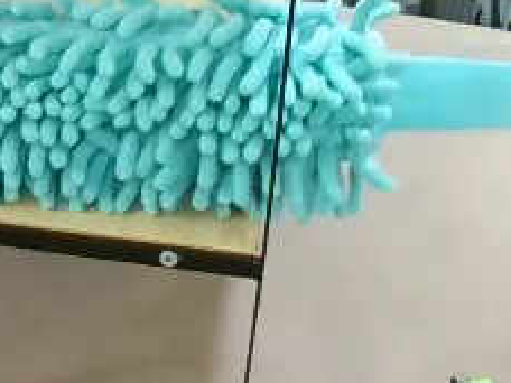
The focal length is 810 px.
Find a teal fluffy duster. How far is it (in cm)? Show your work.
Location: (126, 101)
Edge pixels: (88, 206), (98, 2)
Span in the image = √((98 - 88)² + (206 - 2)²) = 204 px
Real span ≈ 8.4 cm
Depth = focal length × real span / span in the image = 810 × 8.4 / 204 = 33.4 cm
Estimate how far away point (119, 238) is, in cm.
33.0
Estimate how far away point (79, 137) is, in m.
0.33
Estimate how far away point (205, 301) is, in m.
0.54
